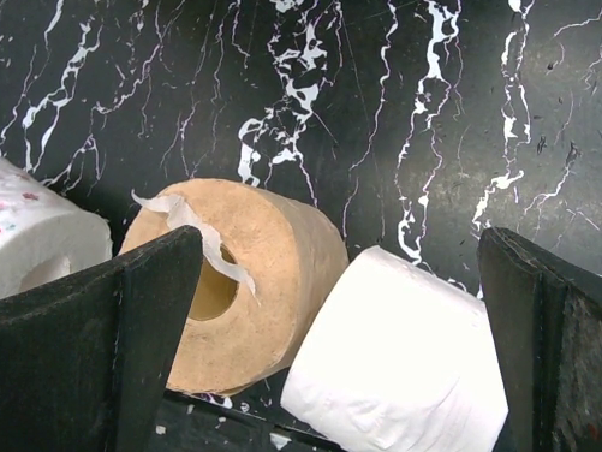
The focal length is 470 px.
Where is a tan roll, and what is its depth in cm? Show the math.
Position in the image: (239, 340)
Endpoints: (251, 186), (261, 378)
Size in pixels = √((261 − 251)² + (378 − 186)²) = 192 px
Real size ≈ 9.7 cm
Depth = focal length × real size ÷ size in pixels = 470 × 9.7 ÷ 192 = 23.7 cm
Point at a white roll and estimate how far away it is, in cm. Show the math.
Position in the image: (394, 376)
Endpoints: (313, 323), (503, 424)
Size in pixels = √((503 − 313)² + (424 − 323)²) = 215 px
Real size ≈ 9.9 cm
Depth = focal length × real size ÷ size in pixels = 470 × 9.9 ÷ 215 = 21.6 cm
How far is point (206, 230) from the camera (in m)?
0.25
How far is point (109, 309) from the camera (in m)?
0.09
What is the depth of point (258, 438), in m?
0.33
